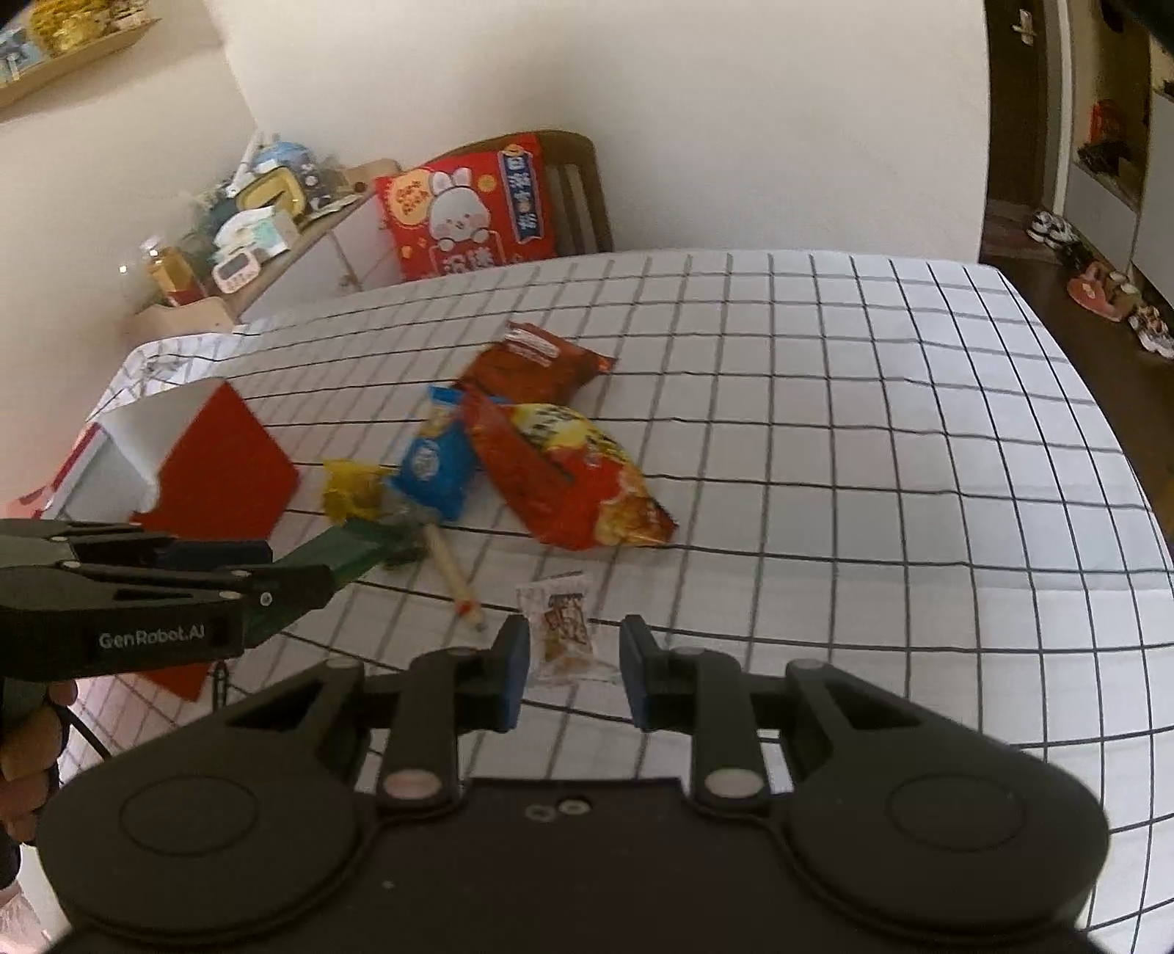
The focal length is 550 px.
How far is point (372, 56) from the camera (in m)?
0.809
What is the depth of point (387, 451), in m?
0.391
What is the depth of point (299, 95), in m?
0.880
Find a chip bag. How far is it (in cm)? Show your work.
Location: (572, 459)
Edges: (513, 509), (608, 436)
Apparent size = √((608 - 513)² + (509 - 436)²) = 120 px
Actual size ≈ 5.9 cm
Distance = focal length · actual size / apparent size = 550 · 5.9 / 120 = 27.0 cm
